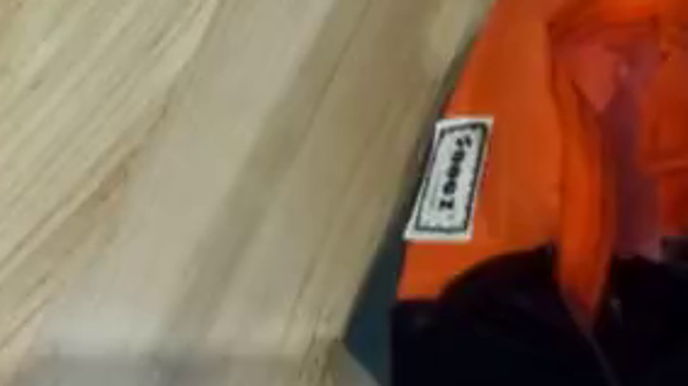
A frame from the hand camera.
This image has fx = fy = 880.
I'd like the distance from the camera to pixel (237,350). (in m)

0.266 meters

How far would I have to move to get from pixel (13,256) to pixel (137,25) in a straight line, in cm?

8.5 centimeters

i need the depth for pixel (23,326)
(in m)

0.264 meters

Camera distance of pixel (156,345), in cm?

26.5 centimeters

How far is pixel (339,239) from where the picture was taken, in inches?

11.0 inches

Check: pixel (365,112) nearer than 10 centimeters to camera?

Nope

